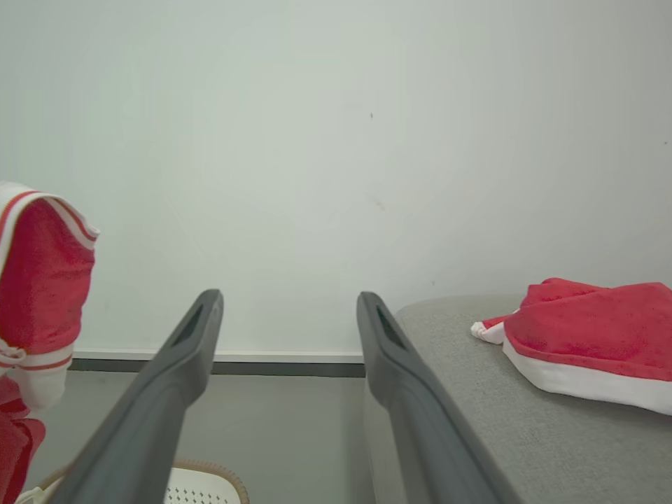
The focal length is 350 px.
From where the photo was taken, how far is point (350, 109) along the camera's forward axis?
0.647 meters

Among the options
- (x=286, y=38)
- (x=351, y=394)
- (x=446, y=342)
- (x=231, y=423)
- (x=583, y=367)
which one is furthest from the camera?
(x=351, y=394)

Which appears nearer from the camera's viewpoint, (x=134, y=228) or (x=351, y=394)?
(x=134, y=228)

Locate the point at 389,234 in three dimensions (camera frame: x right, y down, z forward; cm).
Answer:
(10.7, -3.6, 72.8)

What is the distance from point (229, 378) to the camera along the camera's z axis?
32.21 inches

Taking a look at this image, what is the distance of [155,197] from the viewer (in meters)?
0.678

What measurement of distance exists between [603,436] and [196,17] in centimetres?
77.3

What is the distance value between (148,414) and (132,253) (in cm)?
77.5

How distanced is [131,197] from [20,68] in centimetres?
30.8

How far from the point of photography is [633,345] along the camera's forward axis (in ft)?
0.977

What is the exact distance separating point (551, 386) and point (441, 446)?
30.3 centimetres

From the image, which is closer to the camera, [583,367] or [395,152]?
[583,367]

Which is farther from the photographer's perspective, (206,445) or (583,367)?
(206,445)

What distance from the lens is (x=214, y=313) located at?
0.313ft

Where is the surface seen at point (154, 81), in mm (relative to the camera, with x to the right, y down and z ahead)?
(-334, -315, 611)

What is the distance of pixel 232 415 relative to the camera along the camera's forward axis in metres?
0.709

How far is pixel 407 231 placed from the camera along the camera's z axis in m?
0.728

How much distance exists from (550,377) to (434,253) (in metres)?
0.455

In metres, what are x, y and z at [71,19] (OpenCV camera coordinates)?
(-0.470, -0.418, 0.567)

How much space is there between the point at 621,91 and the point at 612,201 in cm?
20.1

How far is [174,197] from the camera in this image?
682mm

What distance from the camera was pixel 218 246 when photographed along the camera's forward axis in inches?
28.30

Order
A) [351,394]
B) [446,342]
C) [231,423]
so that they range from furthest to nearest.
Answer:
[351,394], [231,423], [446,342]
